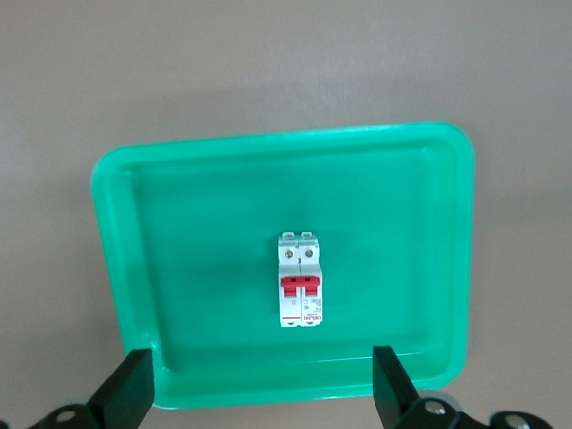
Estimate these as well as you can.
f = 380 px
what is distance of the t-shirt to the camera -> I can't spot any t-shirt.
